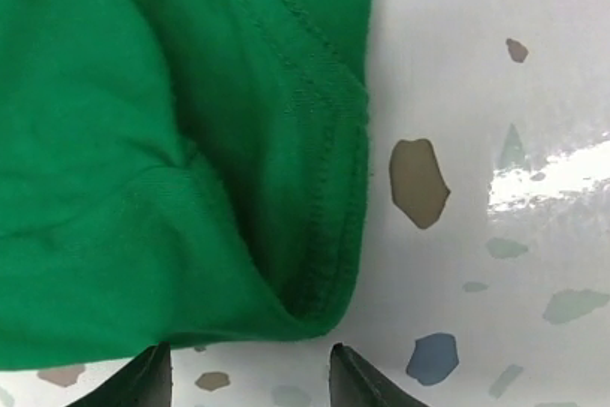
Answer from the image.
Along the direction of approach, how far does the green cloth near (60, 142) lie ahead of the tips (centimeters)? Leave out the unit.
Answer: 3.2
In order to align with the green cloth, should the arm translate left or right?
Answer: left
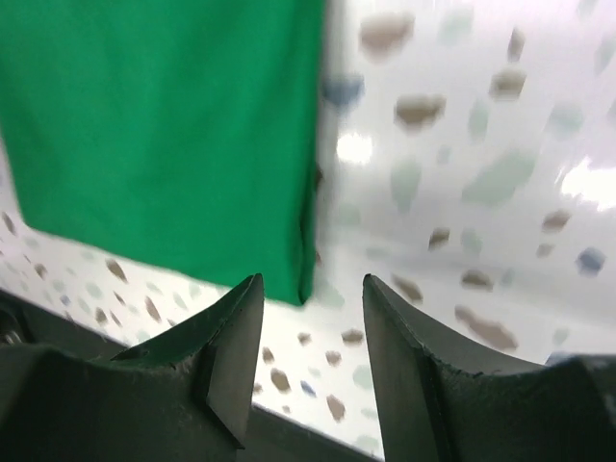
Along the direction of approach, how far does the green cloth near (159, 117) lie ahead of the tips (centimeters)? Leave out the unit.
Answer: 7.9
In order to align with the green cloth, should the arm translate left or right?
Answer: left
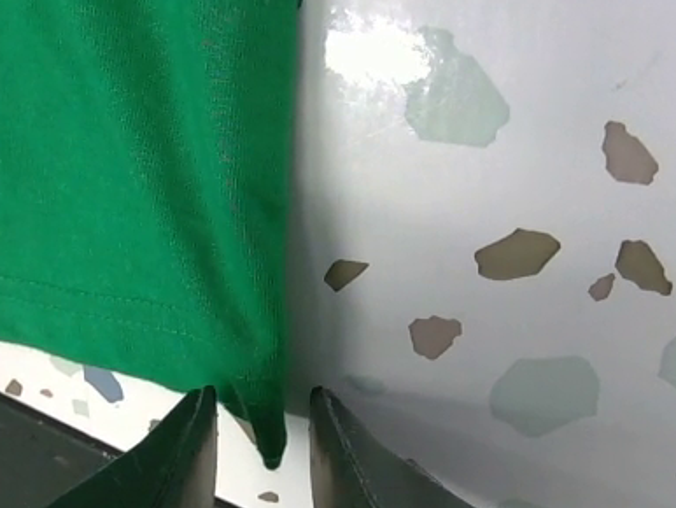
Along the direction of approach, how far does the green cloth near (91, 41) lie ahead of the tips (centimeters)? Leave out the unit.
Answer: 4.0
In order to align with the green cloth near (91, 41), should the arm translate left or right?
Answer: left
